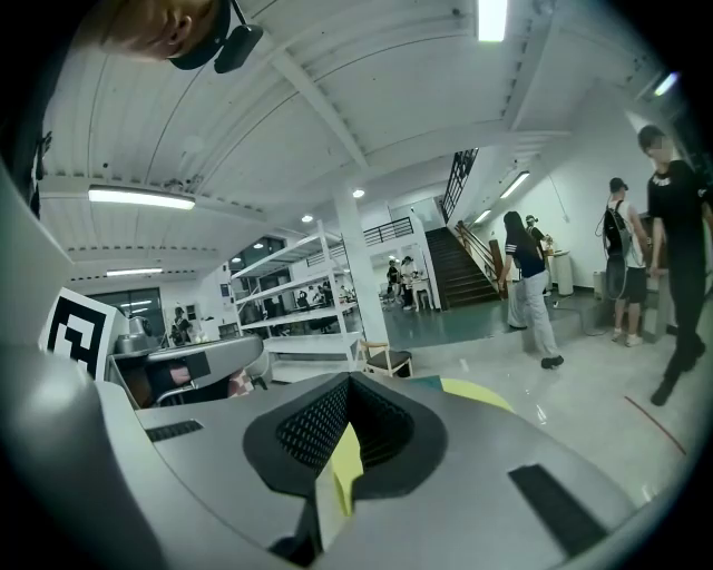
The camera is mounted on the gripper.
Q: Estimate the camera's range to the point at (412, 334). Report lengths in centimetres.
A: 244.2 cm
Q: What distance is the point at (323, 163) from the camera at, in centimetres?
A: 188.3 cm
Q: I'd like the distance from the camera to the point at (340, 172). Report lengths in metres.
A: 2.045 m
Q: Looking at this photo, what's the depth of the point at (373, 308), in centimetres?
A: 211.8 cm
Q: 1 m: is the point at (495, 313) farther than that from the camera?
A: Yes
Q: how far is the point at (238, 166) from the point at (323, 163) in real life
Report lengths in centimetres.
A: 104.7 cm
